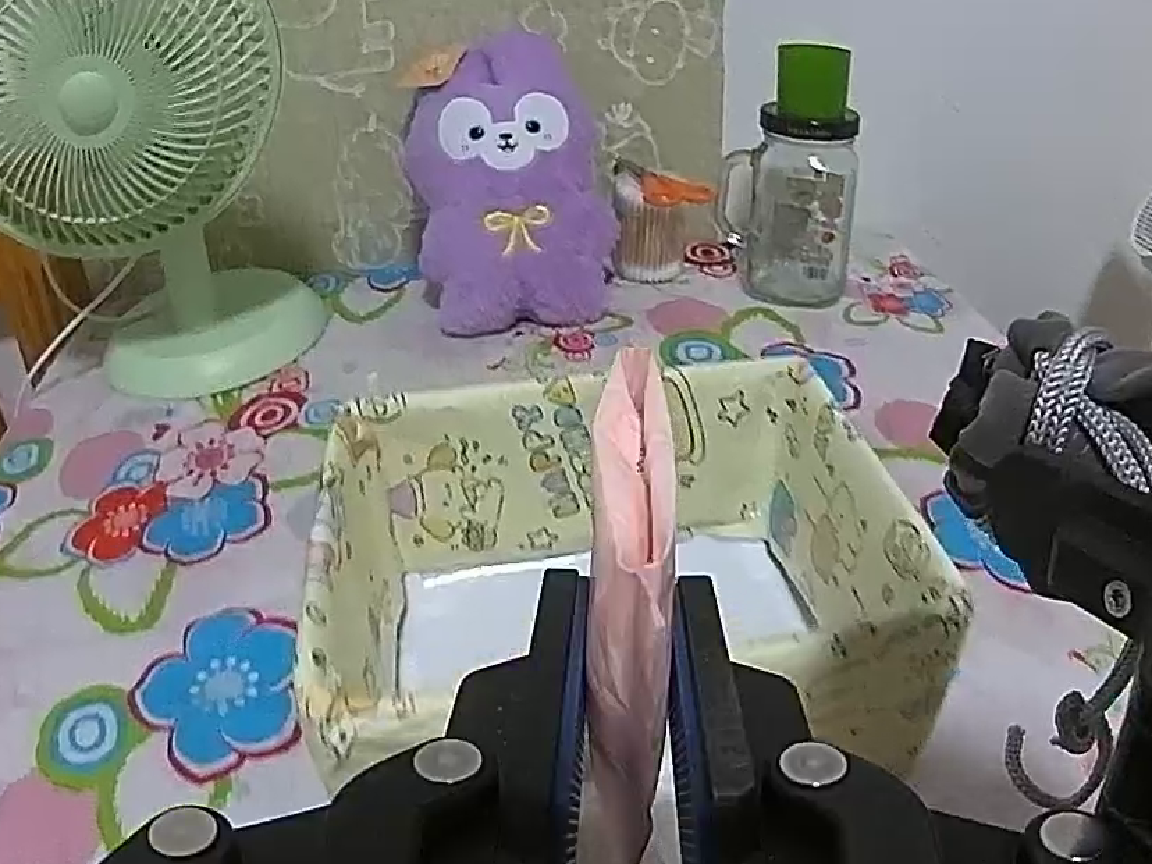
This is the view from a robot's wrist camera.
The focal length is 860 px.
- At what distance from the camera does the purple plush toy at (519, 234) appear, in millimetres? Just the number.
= 569
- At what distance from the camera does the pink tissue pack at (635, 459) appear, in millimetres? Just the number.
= 118
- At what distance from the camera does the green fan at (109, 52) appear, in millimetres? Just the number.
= 372
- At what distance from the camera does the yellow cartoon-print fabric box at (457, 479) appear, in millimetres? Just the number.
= 349
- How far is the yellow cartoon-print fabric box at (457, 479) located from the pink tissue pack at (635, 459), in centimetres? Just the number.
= 24.3
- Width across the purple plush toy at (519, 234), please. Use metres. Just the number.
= 0.125
